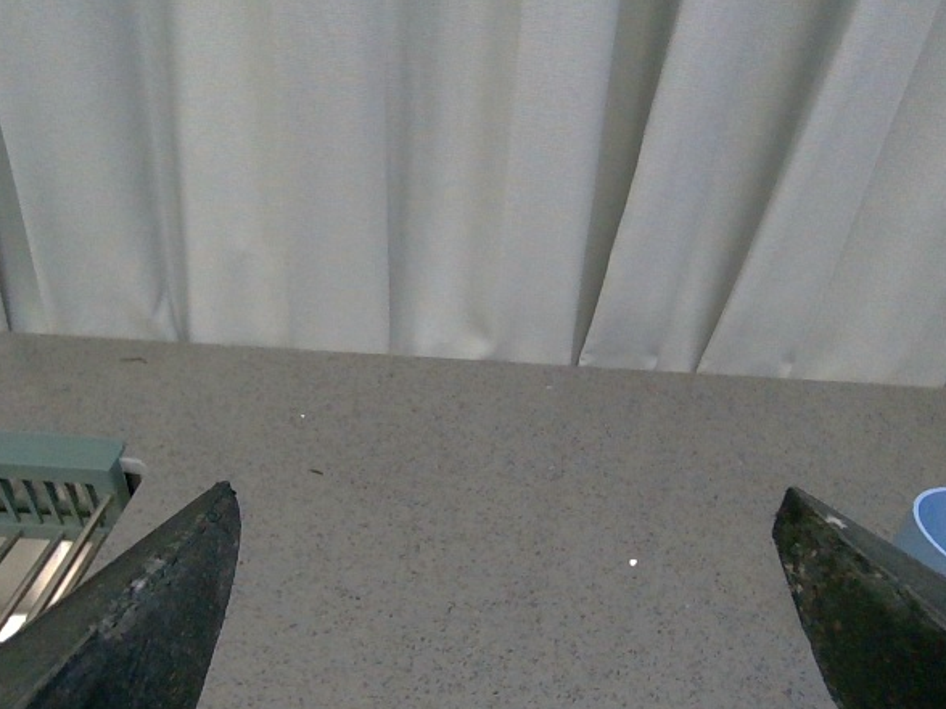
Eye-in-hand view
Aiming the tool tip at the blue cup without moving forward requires 28 cm right and 19 cm down.
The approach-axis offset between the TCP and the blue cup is 21 cm.
